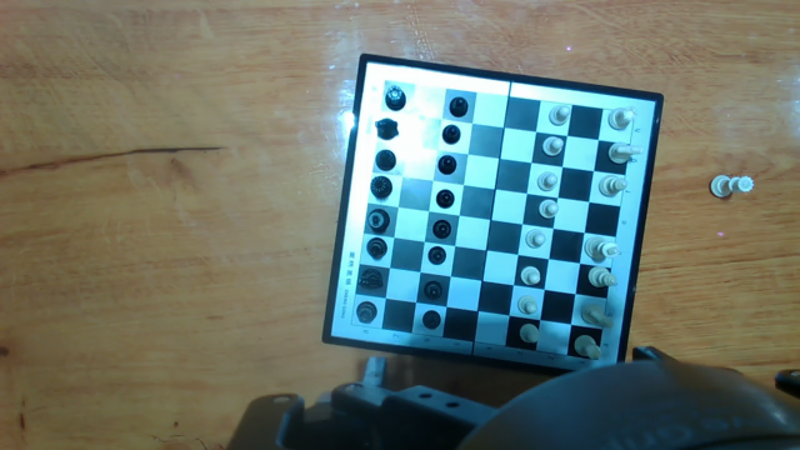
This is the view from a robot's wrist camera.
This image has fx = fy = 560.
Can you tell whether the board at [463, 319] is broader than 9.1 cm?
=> Yes
